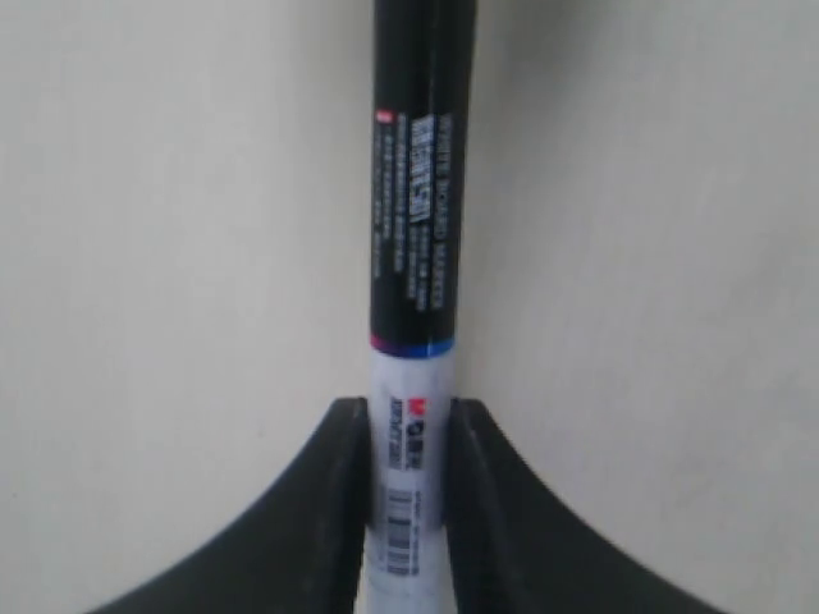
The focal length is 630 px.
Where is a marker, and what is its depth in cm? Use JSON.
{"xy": [425, 37], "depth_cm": 8.3}
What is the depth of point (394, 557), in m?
0.11
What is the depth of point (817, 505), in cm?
10.5
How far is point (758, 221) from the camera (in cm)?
10.1
